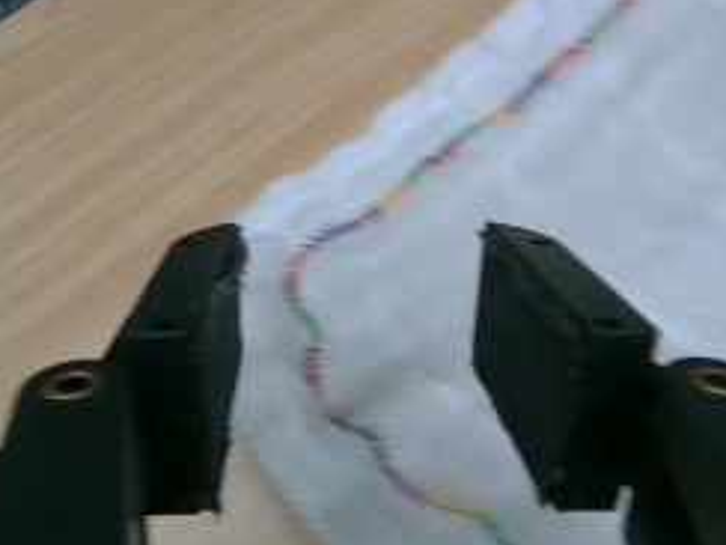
lens-to-cloth near 641,192 distance: 18.5 centimetres.
measured distance the cloth near 641,192 to the surface at 382,230: 7.2 centimetres.
deeper of the surface at 569,498 and the surface at 63,296: The surface at 63,296.
depth reading for the surface at 382,230: 18.6 centimetres.
dist the surface at 569,498 to the surface at 605,442: 0.9 centimetres.
